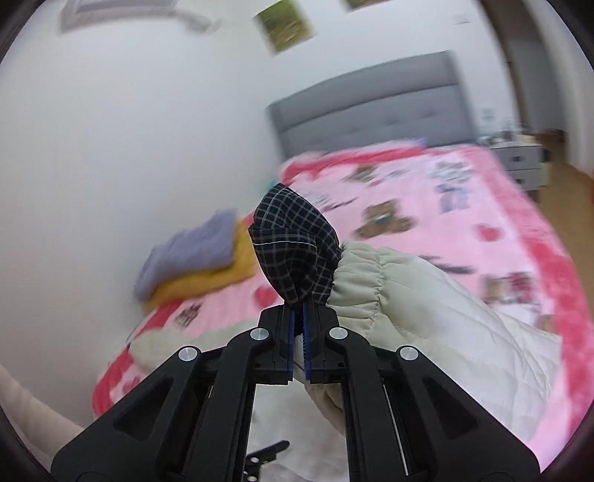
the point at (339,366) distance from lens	0.2ft
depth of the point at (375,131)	4.6ft
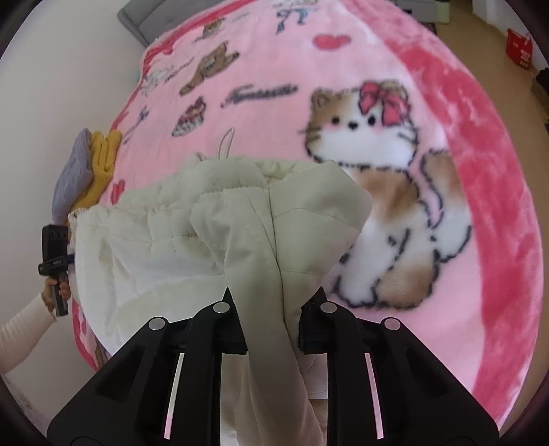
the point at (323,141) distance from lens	0.8ft
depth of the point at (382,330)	0.2ft
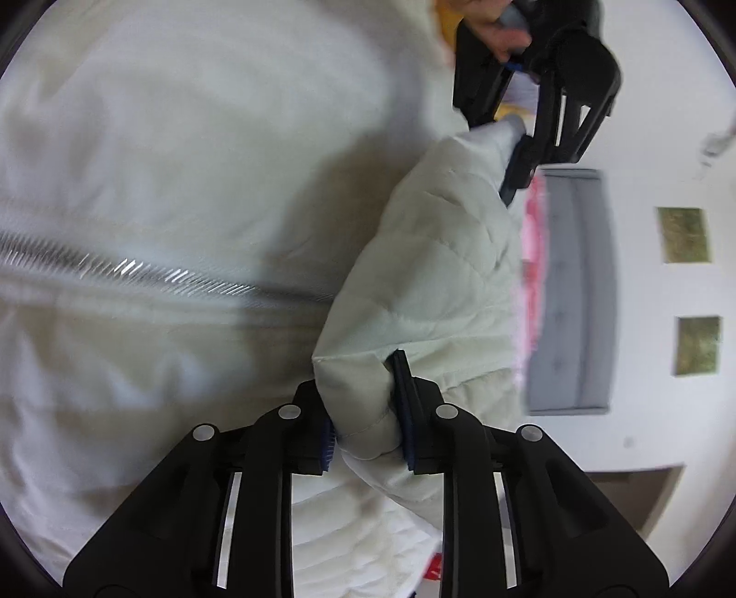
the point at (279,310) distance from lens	0.4ft
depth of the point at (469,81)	0.5ft
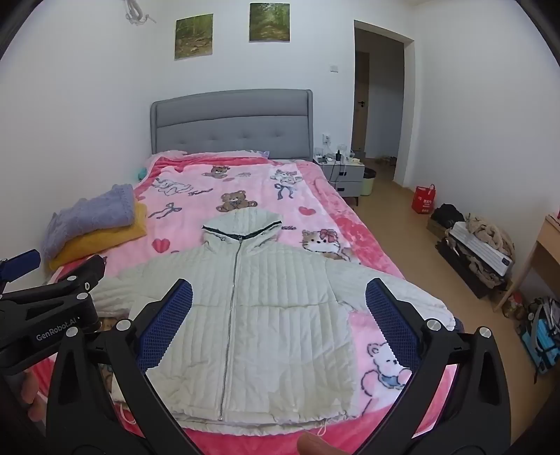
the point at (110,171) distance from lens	3.7ft
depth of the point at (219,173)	4.7ft
